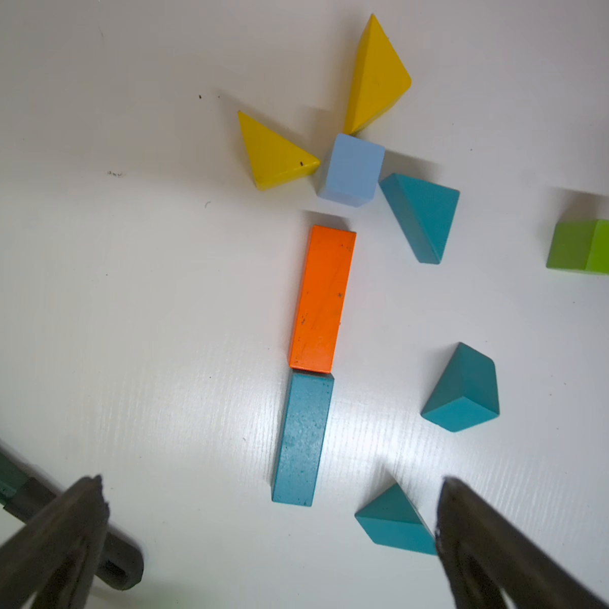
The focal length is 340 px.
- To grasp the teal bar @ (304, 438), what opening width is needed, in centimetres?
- I'd say 3.1 cm.
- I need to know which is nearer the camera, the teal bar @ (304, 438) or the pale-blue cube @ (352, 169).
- The pale-blue cube is nearer the lens.
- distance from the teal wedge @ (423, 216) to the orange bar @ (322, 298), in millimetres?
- Best guess: 75 mm.
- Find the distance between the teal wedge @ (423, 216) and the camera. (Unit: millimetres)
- Maybe 202 mm.
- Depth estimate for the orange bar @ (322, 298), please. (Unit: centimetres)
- Looks like 22.2 cm.
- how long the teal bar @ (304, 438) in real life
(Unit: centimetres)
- Estimated 9.1 cm.
